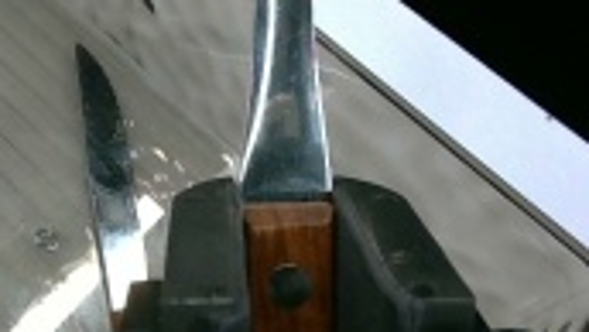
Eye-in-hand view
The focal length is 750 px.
| knife position in the image | [104, 162] |
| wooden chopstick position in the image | no wooden chopstick visible |
| depth reading for the point at [405, 244] | 0.083 m |
| further back: the point at [515, 124] or the point at [525, 210] | the point at [515, 124] |
